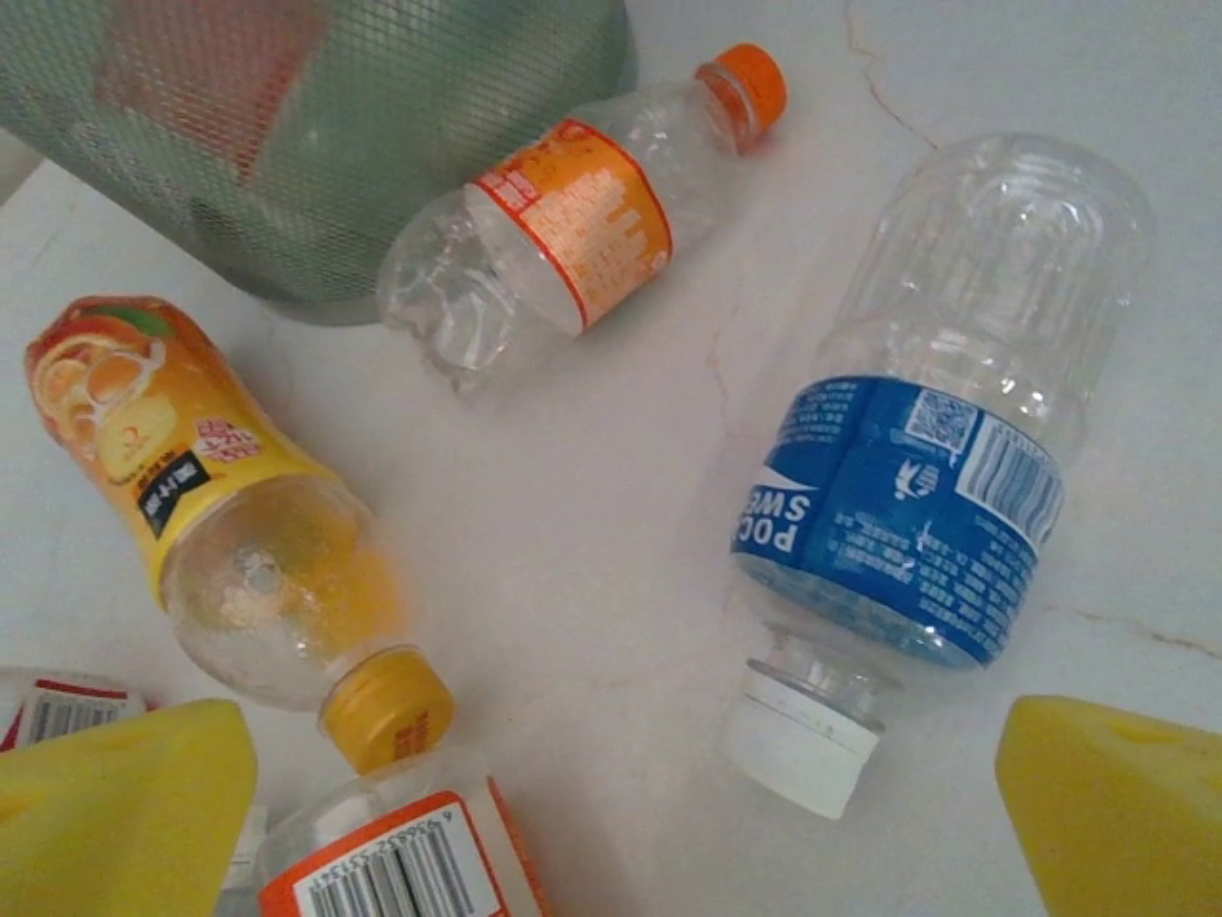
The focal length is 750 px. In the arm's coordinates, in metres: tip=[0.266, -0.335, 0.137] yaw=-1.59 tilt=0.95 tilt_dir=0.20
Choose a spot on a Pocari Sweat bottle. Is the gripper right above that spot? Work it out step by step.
Pocari Sweat bottle: at (917, 480)
Where the gripper would land: (732, 777)
Gap right in the picture ≈ 0.046 m
Gap up in the picture ≈ 0.052 m
Picture right, in the arm's axes = (cos(yaw), sin(yaw)) = (cos(-1.59), sin(-1.59)) = (-0.019, -1.000)
Picture up, in the arm's axes = (-sin(yaw), cos(yaw)) = (1.000, -0.019)
Move = gap right * picture right + gap up * picture up = 0.046 * (-0.019, -1.000) + 0.052 * (1.000, -0.019) = (0.051, -0.047) m
Target = tip + move = (0.266, -0.335) + (0.051, -0.047) = (0.317, -0.382) m
Length of the move = sqrt(0.051^2 + (-0.047)^2) = 0.069 m
Lined up (within 0.02 m)? 0.069 >= 0.02, so no
